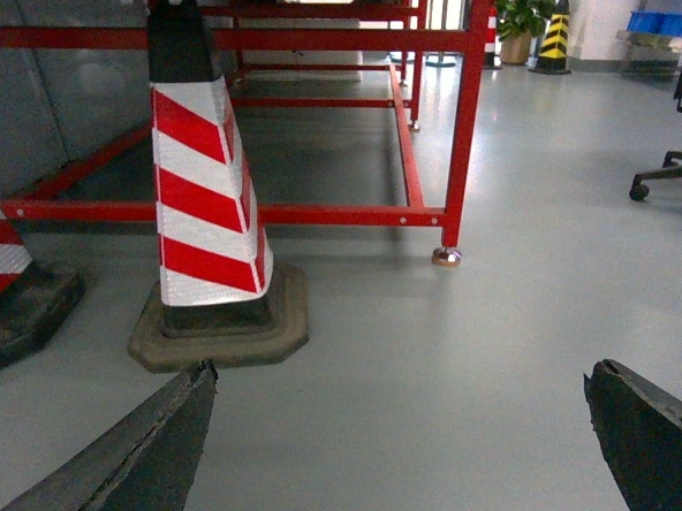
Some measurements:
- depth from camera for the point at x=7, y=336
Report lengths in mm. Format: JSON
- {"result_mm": 926}
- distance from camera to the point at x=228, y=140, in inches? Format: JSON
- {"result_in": 33.3}
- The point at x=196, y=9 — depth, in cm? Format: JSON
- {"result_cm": 75.2}
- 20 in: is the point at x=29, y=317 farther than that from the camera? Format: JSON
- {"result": true}
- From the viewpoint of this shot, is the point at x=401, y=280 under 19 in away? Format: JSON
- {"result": false}
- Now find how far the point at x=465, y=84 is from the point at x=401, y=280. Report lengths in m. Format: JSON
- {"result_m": 0.493}
